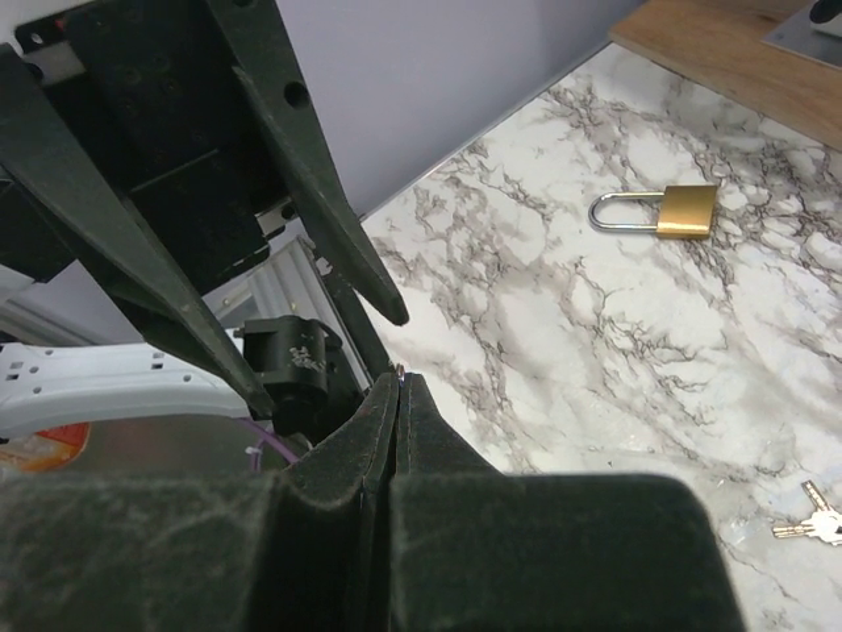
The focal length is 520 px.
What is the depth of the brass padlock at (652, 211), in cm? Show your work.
Physical size ≈ 11.6 cm
Endpoints: (590, 211), (713, 211)
Apparent size = 713 − 590 = 123 px
Distance = focal length × physical size ÷ apparent size = 520 × 11.6 ÷ 123 = 49.0 cm
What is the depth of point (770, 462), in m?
0.366
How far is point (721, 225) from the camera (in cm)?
47.2
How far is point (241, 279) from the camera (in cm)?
72.8
